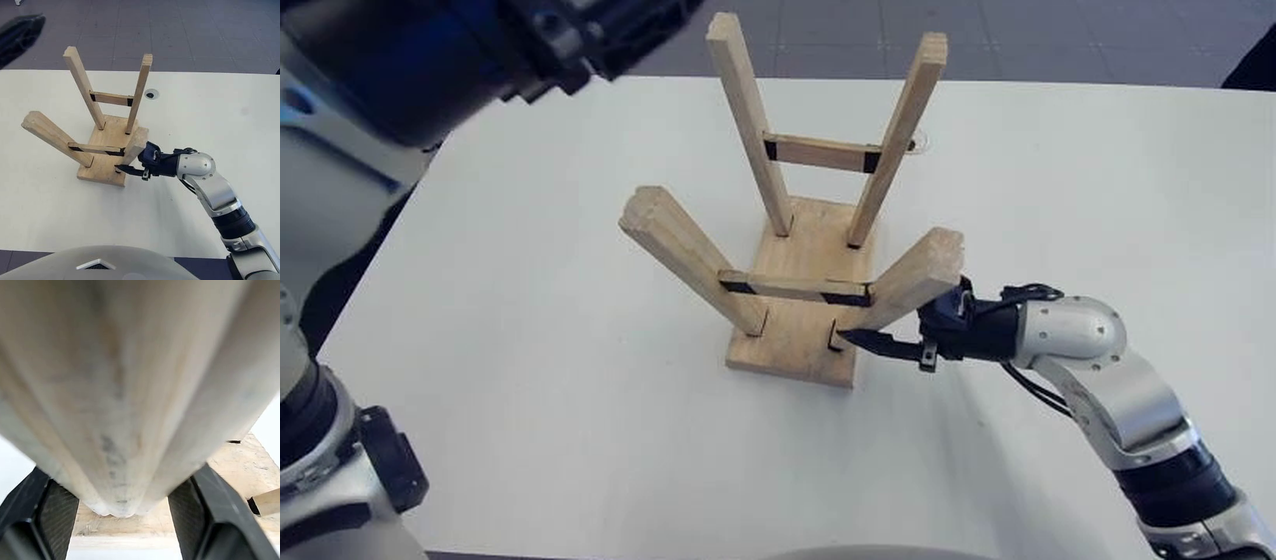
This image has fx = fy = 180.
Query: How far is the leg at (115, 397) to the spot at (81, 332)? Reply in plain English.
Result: Just about 1.2 cm.
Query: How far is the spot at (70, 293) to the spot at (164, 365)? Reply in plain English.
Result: Just about 1.7 cm.
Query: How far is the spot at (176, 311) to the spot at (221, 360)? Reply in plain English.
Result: Just about 1.2 cm.
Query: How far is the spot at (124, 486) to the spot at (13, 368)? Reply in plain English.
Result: Just about 4.8 cm.
